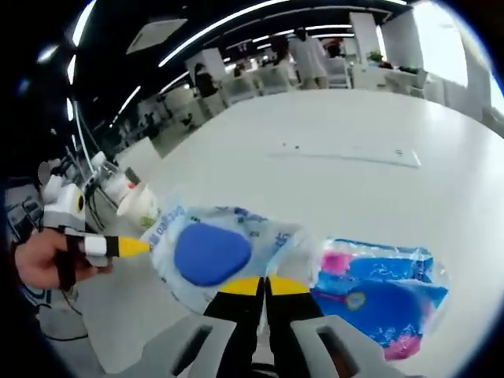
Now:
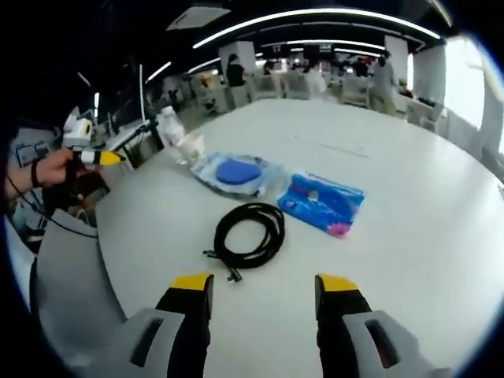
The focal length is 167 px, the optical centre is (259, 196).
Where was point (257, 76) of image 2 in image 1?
[228, 80]
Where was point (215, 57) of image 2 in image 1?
[184, 71]
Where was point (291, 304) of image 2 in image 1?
out of view
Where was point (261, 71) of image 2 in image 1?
[231, 74]
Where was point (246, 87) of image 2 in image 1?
[220, 93]
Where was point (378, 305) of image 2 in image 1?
out of view
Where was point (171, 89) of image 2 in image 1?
[146, 113]
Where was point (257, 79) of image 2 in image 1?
[228, 83]
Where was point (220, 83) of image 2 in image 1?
[194, 96]
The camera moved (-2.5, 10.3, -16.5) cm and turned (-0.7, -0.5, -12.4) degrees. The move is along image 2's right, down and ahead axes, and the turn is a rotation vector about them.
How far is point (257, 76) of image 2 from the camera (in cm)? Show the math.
Match in image 1: (228, 80)
Lens distortion: too large to triangulate
Depth ≈ 222.6 cm
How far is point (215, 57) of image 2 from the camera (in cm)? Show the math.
Match in image 1: (184, 71)
Lens distortion: too large to triangulate
Depth ≈ 297.2 cm
